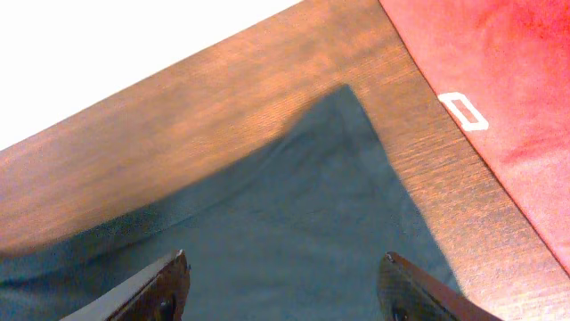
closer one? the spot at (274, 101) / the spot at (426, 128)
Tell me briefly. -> That's the spot at (426, 128).
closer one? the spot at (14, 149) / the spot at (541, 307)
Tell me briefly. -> That's the spot at (541, 307).
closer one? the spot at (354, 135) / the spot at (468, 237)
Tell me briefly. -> That's the spot at (468, 237).
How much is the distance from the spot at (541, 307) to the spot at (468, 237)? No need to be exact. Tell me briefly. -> 6 cm or so.
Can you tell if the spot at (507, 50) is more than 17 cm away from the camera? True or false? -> true
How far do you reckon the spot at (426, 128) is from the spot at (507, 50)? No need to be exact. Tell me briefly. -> approx 10 cm
